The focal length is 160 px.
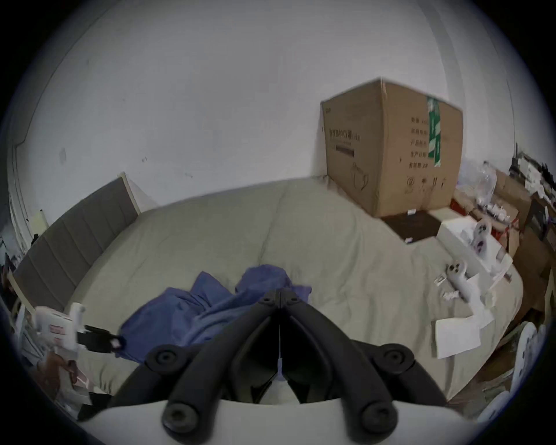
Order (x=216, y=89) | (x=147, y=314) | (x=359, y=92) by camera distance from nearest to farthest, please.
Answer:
(x=147, y=314), (x=359, y=92), (x=216, y=89)

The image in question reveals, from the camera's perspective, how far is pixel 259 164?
998 mm

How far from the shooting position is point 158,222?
79.4 cm

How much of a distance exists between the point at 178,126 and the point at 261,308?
1.167m

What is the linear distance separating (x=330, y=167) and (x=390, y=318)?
0.898 meters

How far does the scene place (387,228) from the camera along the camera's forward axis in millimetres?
478

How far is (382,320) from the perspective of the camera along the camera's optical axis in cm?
24.3

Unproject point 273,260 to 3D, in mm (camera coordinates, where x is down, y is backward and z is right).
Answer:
(103, -438, -13)

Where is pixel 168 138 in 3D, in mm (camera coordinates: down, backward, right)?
(-560, -836, -722)

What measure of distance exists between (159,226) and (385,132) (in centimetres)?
108.1

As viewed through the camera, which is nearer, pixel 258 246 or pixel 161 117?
pixel 258 246

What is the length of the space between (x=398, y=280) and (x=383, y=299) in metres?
0.074

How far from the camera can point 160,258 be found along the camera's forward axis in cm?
50.7

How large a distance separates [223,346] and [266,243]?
0.455m

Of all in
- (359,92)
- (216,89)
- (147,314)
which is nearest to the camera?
(147,314)

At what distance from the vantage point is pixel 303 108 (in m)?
0.831

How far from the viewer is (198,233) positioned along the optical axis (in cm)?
61.7

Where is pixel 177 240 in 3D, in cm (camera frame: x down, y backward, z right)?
(7.2, -59.5, -41.2)

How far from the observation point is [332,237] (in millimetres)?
487

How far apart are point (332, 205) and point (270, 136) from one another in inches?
23.12

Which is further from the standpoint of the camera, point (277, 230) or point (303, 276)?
point (277, 230)

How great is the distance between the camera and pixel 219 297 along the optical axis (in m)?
0.348
